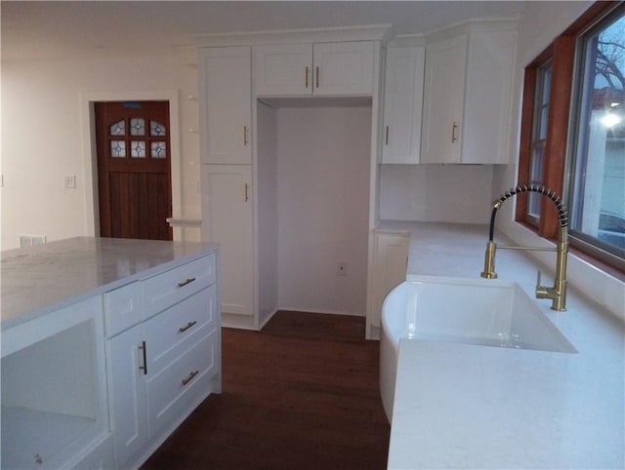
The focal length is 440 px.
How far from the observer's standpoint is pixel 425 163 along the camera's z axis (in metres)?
3.22

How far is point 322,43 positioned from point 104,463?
2.70 metres

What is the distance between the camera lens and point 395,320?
147cm

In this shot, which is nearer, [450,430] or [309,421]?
[450,430]

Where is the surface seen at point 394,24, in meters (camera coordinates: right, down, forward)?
(0.53, -1.37, 2.87)

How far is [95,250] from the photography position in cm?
207

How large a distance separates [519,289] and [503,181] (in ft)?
5.63

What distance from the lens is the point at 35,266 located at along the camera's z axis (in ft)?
5.57

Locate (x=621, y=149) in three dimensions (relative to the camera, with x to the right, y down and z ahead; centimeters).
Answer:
(111, -31, 159)

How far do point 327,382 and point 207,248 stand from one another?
1076mm

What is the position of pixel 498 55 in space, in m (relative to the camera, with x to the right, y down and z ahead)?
(1.22, -1.18, 2.90)

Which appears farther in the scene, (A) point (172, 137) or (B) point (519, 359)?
(A) point (172, 137)

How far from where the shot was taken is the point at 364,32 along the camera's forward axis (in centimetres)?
294

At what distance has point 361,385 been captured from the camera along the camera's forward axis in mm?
2561

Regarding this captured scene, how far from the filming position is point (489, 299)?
65.1 inches

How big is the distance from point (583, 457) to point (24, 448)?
1.61m

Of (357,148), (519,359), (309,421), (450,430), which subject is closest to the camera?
(450,430)

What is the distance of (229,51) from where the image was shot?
317 cm

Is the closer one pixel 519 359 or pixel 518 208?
pixel 519 359

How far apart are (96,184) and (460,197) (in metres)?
3.26

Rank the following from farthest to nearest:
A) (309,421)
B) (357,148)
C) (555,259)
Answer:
(357,148) → (309,421) → (555,259)

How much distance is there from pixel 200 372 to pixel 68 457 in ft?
2.75

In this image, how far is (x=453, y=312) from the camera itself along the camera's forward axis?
169 cm
